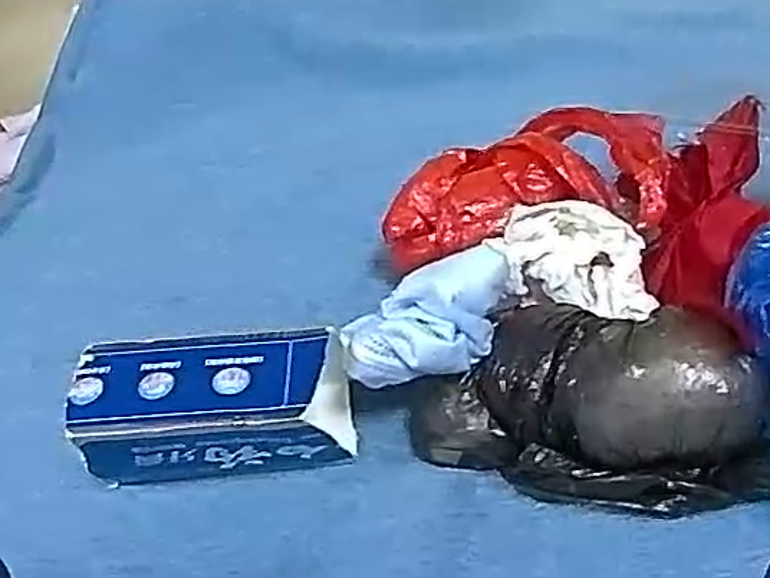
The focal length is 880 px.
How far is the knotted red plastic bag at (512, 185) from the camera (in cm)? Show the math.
Actual size ≈ 11.3 cm
Opposite edges: (391, 203), (668, 163)
Apparent size = sqrt((668 - 391)^2 + (203 - 163)^2) = 280 px
Distance = focal length * actual size / apparent size = 880 * 11.3 / 280 = 35.5 cm
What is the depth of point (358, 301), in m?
0.38
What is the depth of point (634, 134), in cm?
33.5
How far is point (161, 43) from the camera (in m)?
0.61
